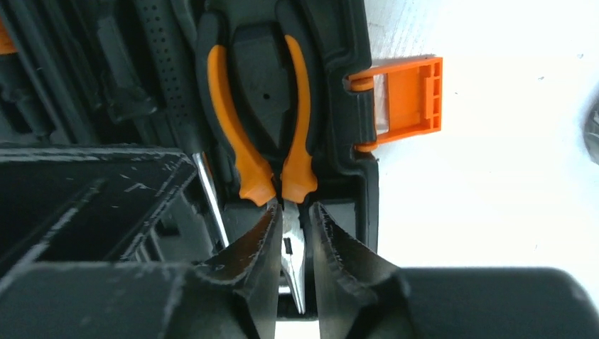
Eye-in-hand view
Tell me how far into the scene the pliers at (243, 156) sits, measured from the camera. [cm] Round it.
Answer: 15 cm.
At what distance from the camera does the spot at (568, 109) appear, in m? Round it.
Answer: 0.15 m.
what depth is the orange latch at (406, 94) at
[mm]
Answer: 152 mm.
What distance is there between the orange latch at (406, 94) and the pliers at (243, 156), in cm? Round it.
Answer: 9 cm.
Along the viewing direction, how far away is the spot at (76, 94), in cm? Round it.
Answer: 15 cm.
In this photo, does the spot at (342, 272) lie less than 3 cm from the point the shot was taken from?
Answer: Nope.
